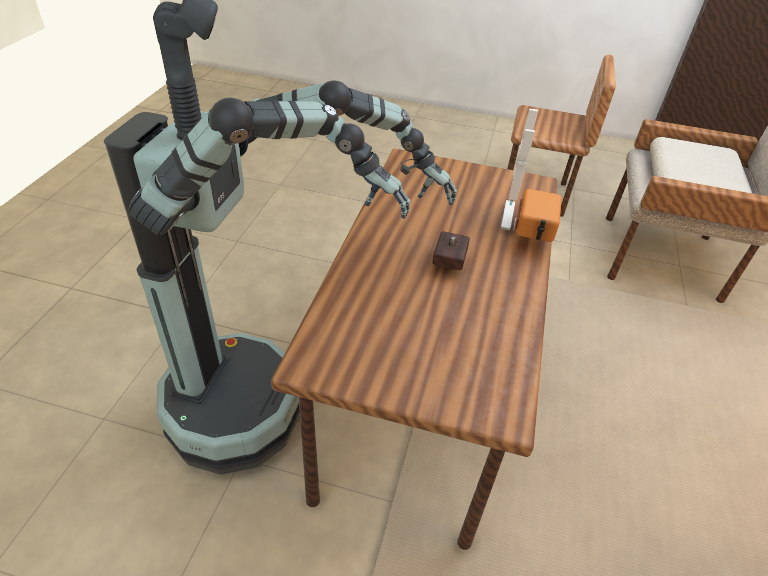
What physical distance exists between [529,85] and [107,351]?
3349 mm

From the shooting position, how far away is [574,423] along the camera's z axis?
235.7 centimetres

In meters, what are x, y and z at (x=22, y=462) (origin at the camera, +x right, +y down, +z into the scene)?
(-1.355, 0.654, 2.124)

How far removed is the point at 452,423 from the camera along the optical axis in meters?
1.435

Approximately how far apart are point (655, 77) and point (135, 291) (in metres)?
3.616

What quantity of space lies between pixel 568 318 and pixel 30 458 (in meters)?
2.394

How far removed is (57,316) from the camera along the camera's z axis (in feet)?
8.727

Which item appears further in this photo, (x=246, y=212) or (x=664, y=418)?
(x=246, y=212)

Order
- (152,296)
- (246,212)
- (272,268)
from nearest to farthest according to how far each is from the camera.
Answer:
(152,296) < (272,268) < (246,212)

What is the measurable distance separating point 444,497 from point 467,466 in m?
0.162

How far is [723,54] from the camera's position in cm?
358.6

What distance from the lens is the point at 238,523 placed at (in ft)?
6.566

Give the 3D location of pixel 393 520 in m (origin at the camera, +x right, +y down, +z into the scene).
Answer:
(0.034, 0.829, 2.019)

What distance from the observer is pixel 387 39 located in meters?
4.235

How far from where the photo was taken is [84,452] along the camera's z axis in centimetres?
216.7

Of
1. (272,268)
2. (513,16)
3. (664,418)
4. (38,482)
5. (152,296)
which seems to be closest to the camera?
(152,296)

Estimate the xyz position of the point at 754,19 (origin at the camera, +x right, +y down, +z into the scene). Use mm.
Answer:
(2238, -1622, 3421)

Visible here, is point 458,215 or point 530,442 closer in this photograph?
point 530,442

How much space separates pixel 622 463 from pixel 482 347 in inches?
40.79

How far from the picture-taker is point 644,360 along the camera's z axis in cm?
263.0

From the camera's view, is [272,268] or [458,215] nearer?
[458,215]

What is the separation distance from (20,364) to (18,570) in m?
0.922

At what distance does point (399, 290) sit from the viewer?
1780 mm
